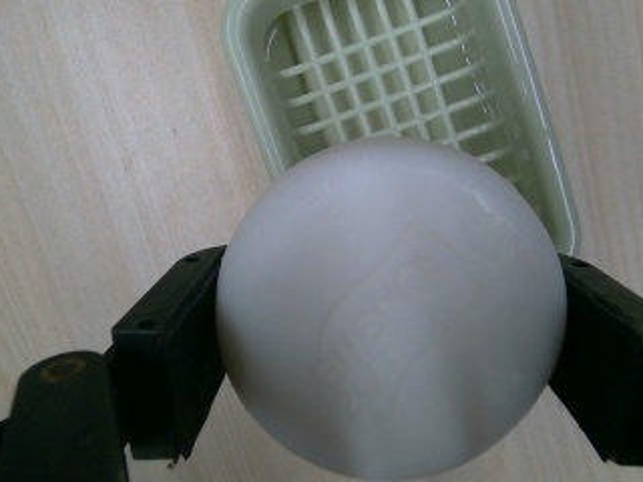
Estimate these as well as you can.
**What is the distance between the camera and the spot at pixel [286, 374]? (in mm)**
~71 mm

**What's the spatial distance between the spot at pixel [346, 219] and the spot at pixel [420, 306]? (in mm)**
~17 mm

**Estimate the true distance between the spot at pixel [5, 256] and the spot at pixel [286, 374]. (in mm)**
~158 mm

**Please tell me the depth of the spot at pixel [420, 306] as seen from the camera. (in mm)**
~66 mm

**What's the camera-distance offset of the spot at pixel [5, 256] beyond the spot at pixel [346, 219]? (in mm)**
~109 mm

